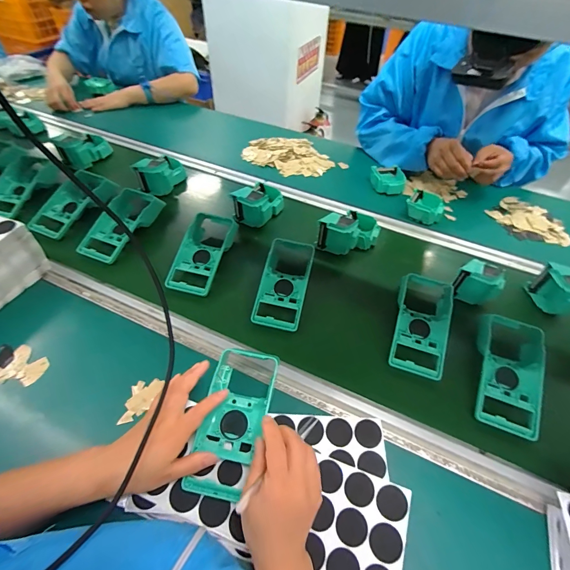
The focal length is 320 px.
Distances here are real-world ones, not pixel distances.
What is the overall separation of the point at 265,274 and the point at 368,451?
324 millimetres

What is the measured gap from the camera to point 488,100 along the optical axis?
77.0 centimetres

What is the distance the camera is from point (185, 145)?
42.91 inches

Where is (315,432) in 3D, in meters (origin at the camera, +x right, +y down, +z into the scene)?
(0.040, 0.194, 0.419)

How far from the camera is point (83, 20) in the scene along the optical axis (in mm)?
1117

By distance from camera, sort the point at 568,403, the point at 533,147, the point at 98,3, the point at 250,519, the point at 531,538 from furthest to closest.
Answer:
the point at 98,3 → the point at 533,147 → the point at 568,403 → the point at 531,538 → the point at 250,519

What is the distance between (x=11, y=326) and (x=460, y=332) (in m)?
0.752

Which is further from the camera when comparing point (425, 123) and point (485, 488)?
point (425, 123)

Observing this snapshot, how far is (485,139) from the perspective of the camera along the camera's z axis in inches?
32.08

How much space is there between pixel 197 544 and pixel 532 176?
1.098m

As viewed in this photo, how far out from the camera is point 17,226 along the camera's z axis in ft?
1.735

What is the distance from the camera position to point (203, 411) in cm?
38.3

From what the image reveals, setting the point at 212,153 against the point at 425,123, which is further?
the point at 212,153

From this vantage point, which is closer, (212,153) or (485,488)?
(485,488)

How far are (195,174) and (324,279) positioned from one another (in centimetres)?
48.3

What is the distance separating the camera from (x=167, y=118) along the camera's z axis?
1105 mm

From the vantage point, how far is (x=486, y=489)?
16.11 inches

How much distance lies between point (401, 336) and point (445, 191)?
1.663ft

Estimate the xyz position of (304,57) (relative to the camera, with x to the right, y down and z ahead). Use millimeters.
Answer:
(99, -1164, 1634)

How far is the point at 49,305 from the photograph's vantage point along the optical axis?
54.1cm

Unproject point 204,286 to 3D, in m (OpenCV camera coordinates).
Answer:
(-0.145, 0.003, 0.579)

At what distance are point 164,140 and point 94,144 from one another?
263 mm

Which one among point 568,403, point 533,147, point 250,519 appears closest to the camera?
point 250,519
